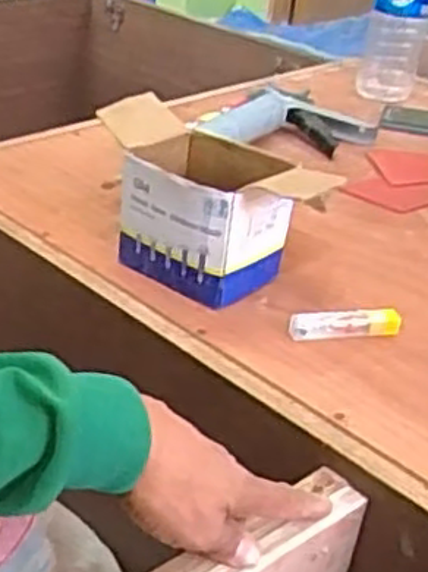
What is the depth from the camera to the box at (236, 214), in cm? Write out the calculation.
Edge pixels: (104, 107), (320, 203)
True span across the line of sight ≈ 20.7 cm
Apparent span = √((320 - 104)² + (203 - 107)²) = 236 px
Focal length ≈ 890 px
Distance from the camera = focal length · true span / apparent span = 890 · 20.7 / 236 = 78.1 cm
